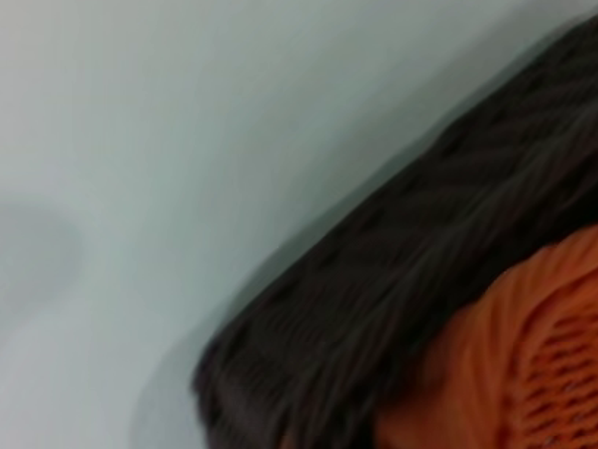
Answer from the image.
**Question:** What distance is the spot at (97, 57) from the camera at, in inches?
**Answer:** 9.8 in from the camera.

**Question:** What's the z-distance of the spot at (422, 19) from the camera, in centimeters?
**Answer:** Roughly 31.0 cm.

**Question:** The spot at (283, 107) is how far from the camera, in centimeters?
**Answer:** Around 29.0 cm.

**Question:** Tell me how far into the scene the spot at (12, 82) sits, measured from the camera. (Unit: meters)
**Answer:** The spot at (12, 82) sits about 0.236 m away.

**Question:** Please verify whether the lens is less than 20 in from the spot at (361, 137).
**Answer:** yes

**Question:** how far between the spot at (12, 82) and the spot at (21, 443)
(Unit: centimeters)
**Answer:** About 10.6 cm apart.

